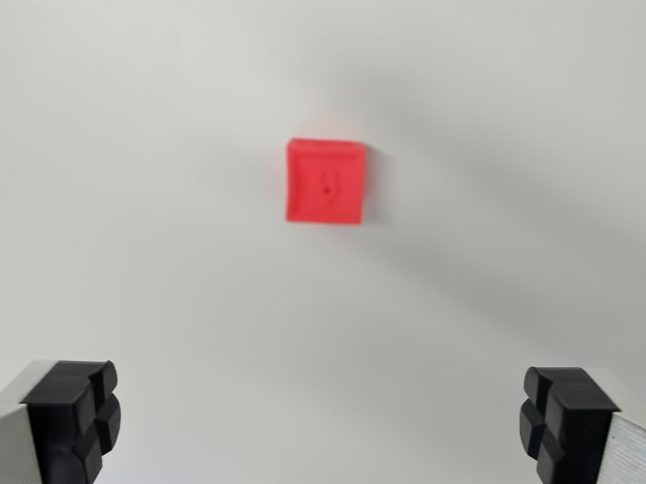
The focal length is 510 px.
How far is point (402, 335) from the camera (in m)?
0.436
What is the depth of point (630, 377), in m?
0.448
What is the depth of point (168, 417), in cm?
46.1
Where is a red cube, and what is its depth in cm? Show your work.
Position in the image: (326, 168)
Edges: (323, 221), (327, 141)
Size in pixels = √((327 − 323)² + (221 − 141)²) = 80 px
Physical size ≈ 5.7 cm
Depth = focal length × physical size ÷ size in pixels = 510 × 5.7 ÷ 80 = 36.3 cm
